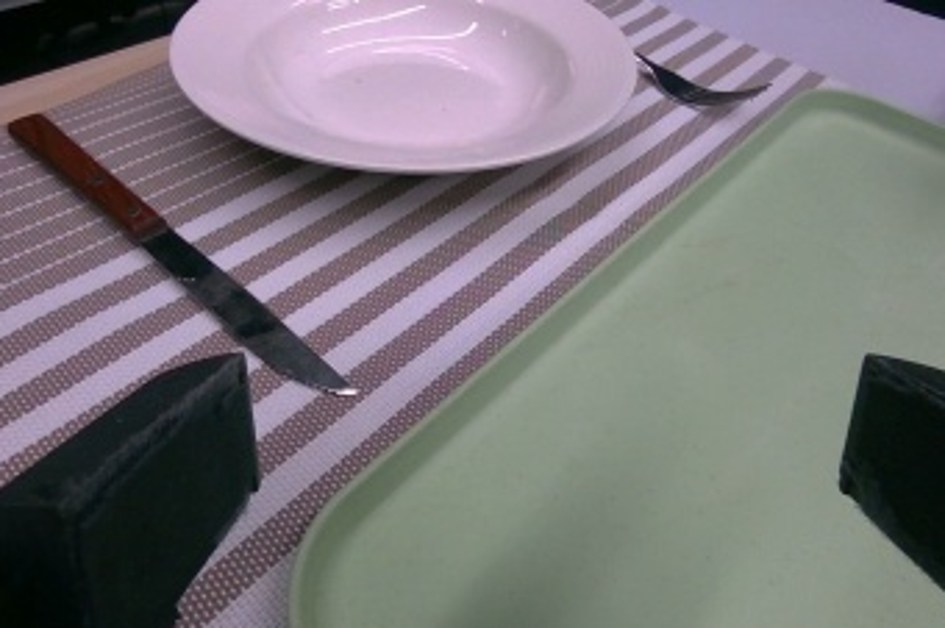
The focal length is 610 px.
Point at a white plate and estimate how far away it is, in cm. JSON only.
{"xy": [401, 70], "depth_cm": 31.1}
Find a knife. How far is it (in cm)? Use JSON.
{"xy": [184, 262], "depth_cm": 21.9}
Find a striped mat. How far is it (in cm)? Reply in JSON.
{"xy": [462, 262], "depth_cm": 23.6}
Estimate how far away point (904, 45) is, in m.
0.411
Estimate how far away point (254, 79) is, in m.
0.267
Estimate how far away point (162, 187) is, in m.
0.250
